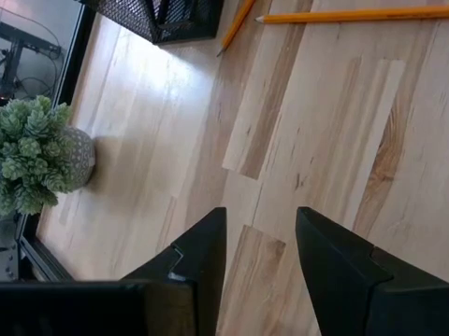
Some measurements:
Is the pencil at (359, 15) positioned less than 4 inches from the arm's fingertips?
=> no
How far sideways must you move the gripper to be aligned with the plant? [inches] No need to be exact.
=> 10 to the left
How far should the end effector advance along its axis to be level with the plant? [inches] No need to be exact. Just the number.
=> 9
